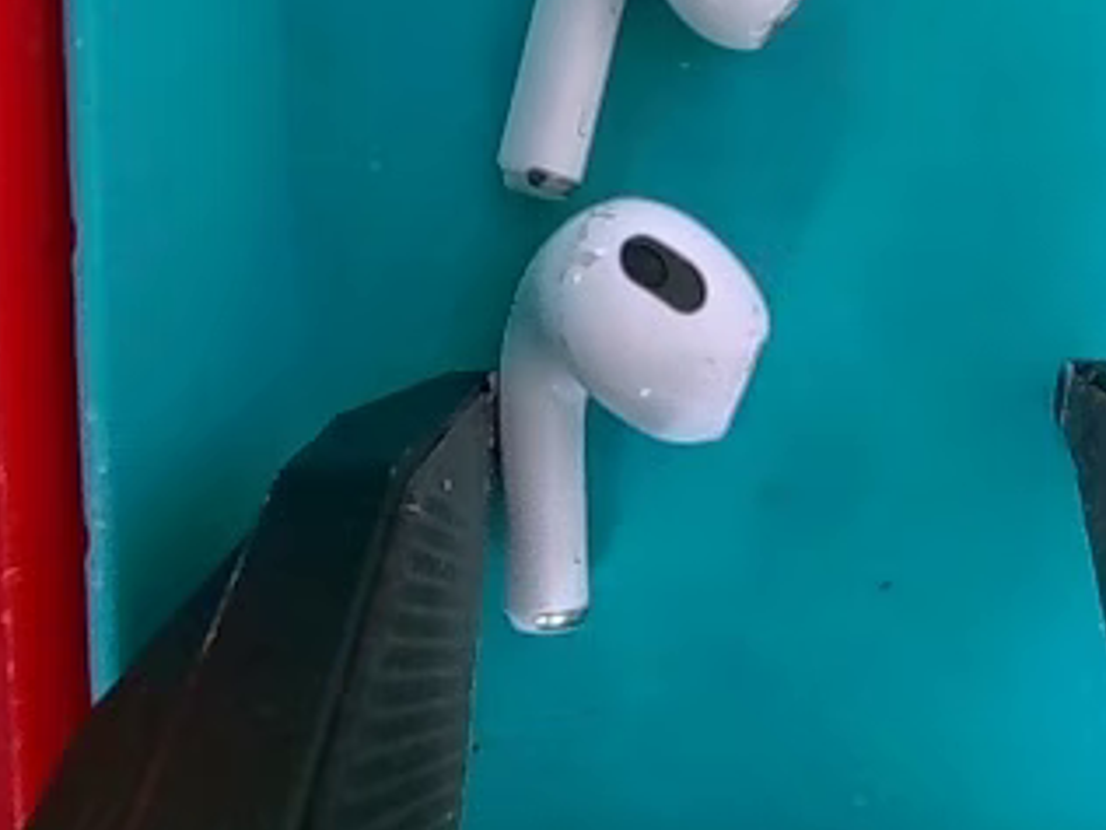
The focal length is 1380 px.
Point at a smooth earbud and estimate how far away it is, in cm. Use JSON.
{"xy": [638, 316], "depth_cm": 9.6}
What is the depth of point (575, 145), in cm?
10.6
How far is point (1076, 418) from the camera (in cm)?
10.2
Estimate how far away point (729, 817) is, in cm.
11.0
